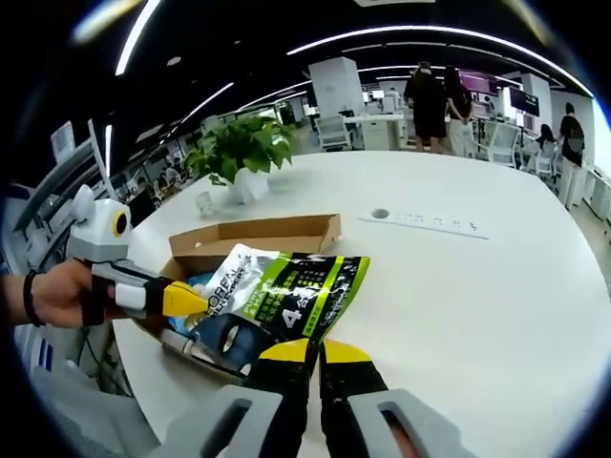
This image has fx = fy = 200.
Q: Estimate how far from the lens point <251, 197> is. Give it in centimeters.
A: about 65.9 cm
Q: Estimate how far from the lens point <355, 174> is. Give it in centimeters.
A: about 66.2 cm
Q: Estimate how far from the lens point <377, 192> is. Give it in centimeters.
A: about 51.8 cm
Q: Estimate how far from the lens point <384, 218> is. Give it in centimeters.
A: about 41.3 cm
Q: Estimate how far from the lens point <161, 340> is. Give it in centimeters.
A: about 23.8 cm
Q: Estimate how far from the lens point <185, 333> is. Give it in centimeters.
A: about 24.8 cm
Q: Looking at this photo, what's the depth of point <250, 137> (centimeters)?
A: about 52.0 cm
